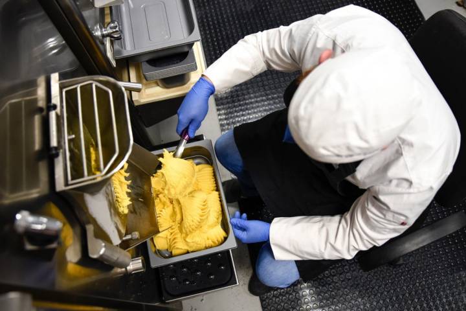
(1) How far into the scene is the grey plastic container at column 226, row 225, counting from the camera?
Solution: around 1.27 meters
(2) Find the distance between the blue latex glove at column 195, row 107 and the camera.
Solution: around 1.36 meters
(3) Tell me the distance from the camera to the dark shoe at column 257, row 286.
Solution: around 1.61 meters
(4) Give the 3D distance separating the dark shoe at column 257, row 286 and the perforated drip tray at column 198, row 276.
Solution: around 0.33 meters
